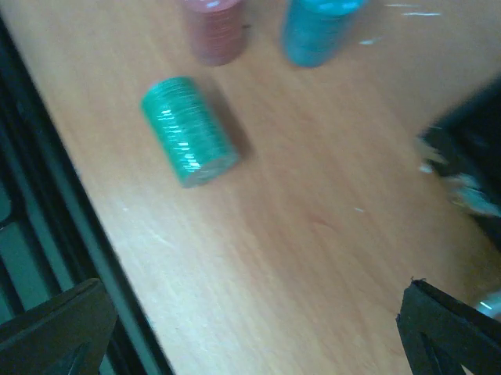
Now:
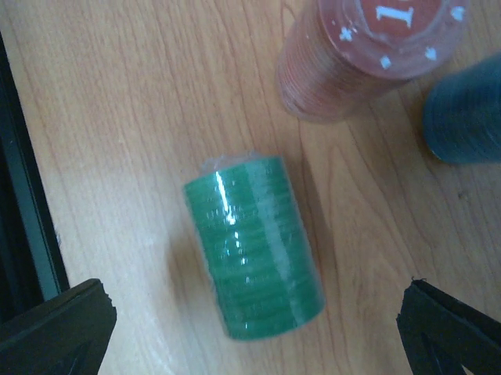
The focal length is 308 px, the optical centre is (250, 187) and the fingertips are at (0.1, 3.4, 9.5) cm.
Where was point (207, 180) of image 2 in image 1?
[149, 93]
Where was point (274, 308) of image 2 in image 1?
[200, 148]
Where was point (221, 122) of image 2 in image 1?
[161, 74]
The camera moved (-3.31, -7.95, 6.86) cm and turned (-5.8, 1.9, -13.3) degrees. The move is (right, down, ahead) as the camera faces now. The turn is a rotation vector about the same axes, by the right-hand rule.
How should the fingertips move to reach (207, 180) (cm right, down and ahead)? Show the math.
Match in image 1: (149, 93)
Lens distortion: small
Without the rotation = (149, 93) rotated by (5.8, -1.9, 13.3) degrees = (163, 33)
Disparity in y = 33 - 180 = -147 px
Pixels from centre = 33 - 187 = -154 px
Depth = (focal length · move down - pixels from centre · move ahead) / disparity = (308 · (-7.95) - (-154) · 6.86) / (-147) = (-2448.6 - (-1056.44)) / (-147) = -1392.16 / (-147) = 9.5 cm
Right of the camera = (x - centre x) · depth / focal length = (207 - 250) · 9.5 / 308 = -1.3 cm
Down from the camera = (y - centre y) · depth / focal length = (180 - 187) · 9.5 / 308 = -0.2 cm
From the fingertips = (right, down, depth) - fingertips = (-1.3, -0.2, 9.5) - (0.1, 3.4, 9.5) = (-1.4, -3.6, 0.0) cm
Between the fingers? no
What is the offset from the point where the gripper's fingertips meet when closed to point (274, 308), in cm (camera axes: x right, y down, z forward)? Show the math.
Match in image 1: (200, 148)
Lens distortion: small
Without the rotation = (200, 148) rotated by (5.8, -1.9, 13.3) degrees = (203, 104)
Disparity in y = 104 - 308 = -204 px
Pixels from centre = 104 - 187 = -83 px
Depth = (focal length · move down - pixels from centre · move ahead) / disparity = (308 · (-7.95) - (-83) · 6.86) / (-204) = (-2448.6 - (-569.38)) / (-204) = -1879.22 / (-204) = 9.2 cm
Right of the camera = (x - centre x) · depth / focal length = (274 - 250) · 9.2 / 308 = 0.7 cm
Down from the camera = (y - centre y) · depth / focal length = (308 - 187) · 9.2 / 308 = 3.6 cm
From the fingertips = (right, down, depth) - fingertips = (0.7, 3.6, 9.2) - (0.1, 3.4, 9.5) = (0.6, 0.2, -0.3) cm
Between the fingers? yes
